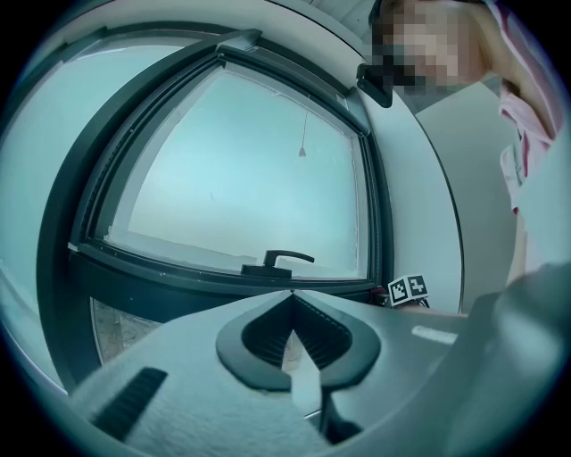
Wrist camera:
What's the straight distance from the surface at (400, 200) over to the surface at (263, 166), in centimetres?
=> around 56.1 cm
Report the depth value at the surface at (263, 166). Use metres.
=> around 0.366 m
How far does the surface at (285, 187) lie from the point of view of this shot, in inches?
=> around 15.3 in
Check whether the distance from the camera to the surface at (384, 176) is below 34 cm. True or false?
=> false
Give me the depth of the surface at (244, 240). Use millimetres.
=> around 309 mm
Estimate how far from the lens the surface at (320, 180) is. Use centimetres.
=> around 46.6 cm
